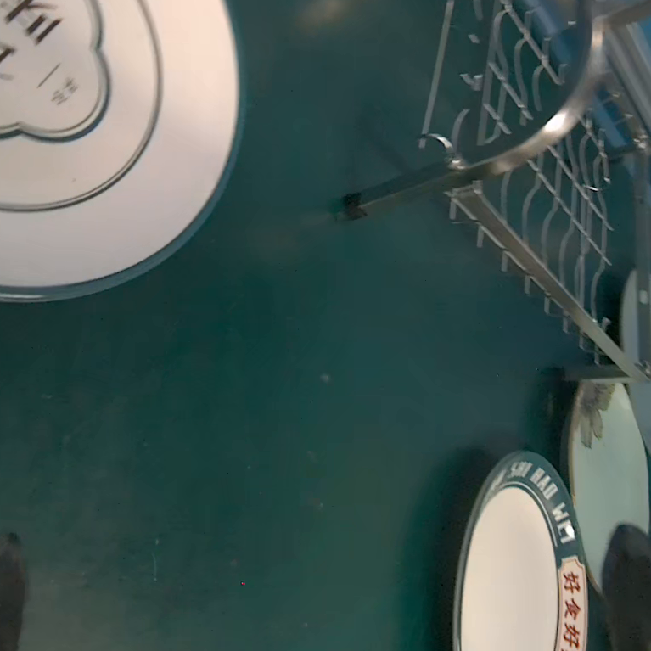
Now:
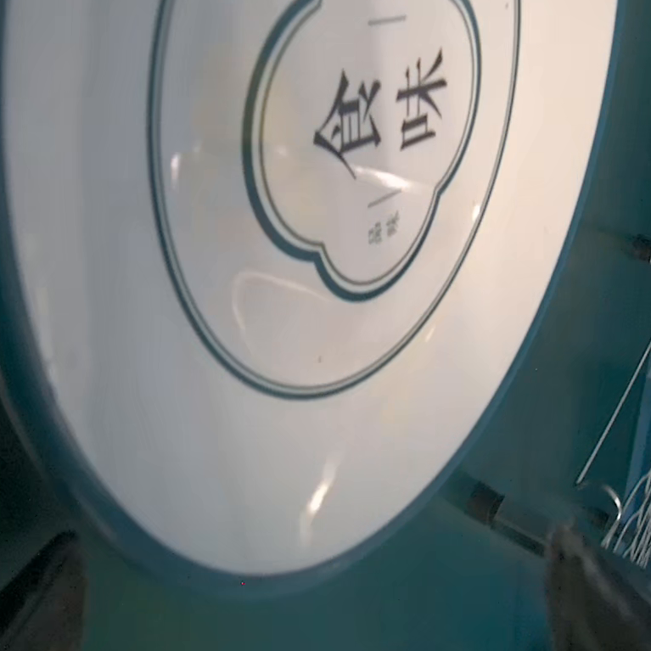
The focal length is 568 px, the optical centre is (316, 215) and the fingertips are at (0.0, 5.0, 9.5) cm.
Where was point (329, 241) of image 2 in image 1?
[23, 119]
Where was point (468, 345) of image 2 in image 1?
[195, 118]
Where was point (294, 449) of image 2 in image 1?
[89, 226]
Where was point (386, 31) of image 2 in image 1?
out of view
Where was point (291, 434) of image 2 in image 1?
[87, 222]
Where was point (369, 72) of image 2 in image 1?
out of view
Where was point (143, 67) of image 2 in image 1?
out of view
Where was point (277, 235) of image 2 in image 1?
out of view
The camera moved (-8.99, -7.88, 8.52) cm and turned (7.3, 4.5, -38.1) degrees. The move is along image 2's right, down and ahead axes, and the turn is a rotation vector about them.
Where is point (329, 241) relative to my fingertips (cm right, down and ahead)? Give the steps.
Match in image 1: (23, 119)
Lens distortion: small
With the camera's turn undone = (23, 119) rotated by (-7.3, -4.5, 38.1) degrees = (80, 11)
Disparity in x = 80 - 329 = -249 px
Pixels from centre = 80 - 316 = -236 px
Depth = (focal length × move right - pixels from centre × move ahead) / disparity = (568 × (-8.99) - (-236) × 8.52) / (-249) = (-5106.32 - (-2010.72)) / (-249) = -3095.6 / (-249) = 12.4 cm
Right of the camera = (x - centre x) × depth / focal length = (329 - 316) × 12.4 / 568 = 0.3 cm
Down from the camera = (y - centre y) × depth / focal length = (241 - 215) × 12.4 / 568 = 0.6 cm
From the fingertips = (right, down, depth) - fingertips = (0.3, 0.6, 12.4) - (0.0, 5.0, 9.5) = (0.3, -4.4, 2.9) cm
Between the fingers? no
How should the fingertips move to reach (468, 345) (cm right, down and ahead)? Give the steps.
Match in image 1: (195, 118)
Lens distortion: small
With the camera's turn undone = (195, 118) rotated by (-7.3, -4.5, 38.1) degrees = (217, 118)
Disparity in x = 217 - 468 = -251 px
Pixels from centre = 217 - 316 = -99 px
Depth = (focal length × move right - pixels from centre × move ahead) / disparity = (568 × (-8.99) - (-99) × 8.52) / (-251) = (-5106.32 - (-843.48)) / (-251) = -4262.84 / (-251) = 17.0 cm
Right of the camera ≈ 4.6 cm
Down from the camera ≈ 3.6 cm
From the fingertips = (right, down, depth) - fingertips = (4.6, 3.6, 17.0) - (0.0, 5.0, 9.5) = (4.6, -1.4, 7.5) cm
Between the fingers? no
